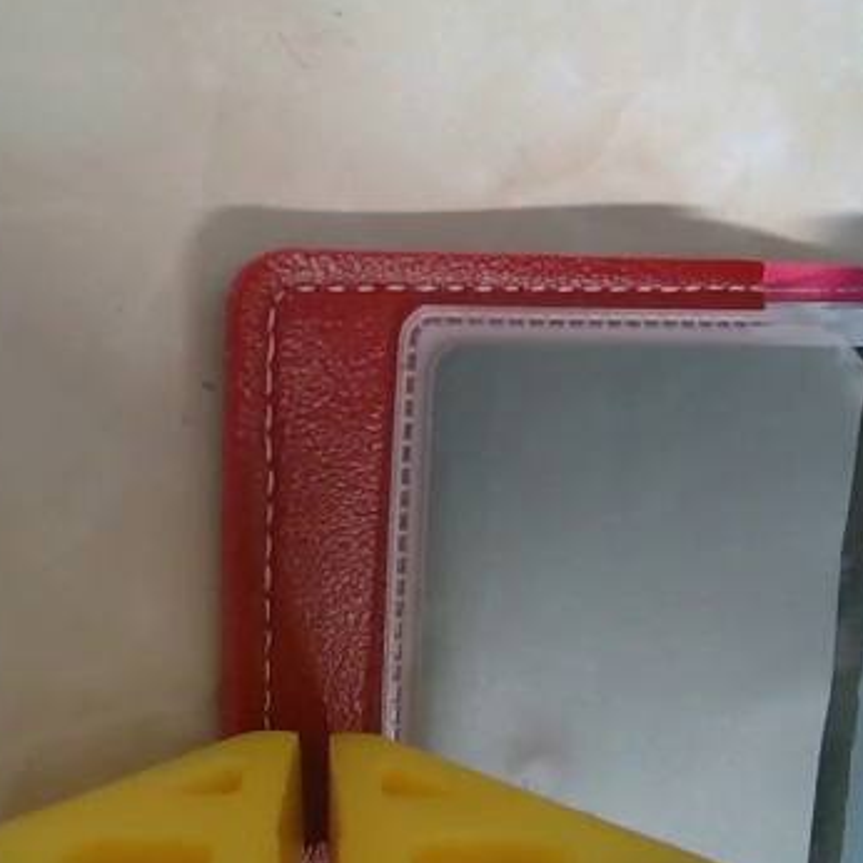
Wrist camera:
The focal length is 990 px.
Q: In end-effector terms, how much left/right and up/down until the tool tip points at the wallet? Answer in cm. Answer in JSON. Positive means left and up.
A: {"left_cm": -4.7, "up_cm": 0.9}
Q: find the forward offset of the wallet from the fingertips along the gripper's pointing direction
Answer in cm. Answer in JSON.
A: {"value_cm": 2.5}
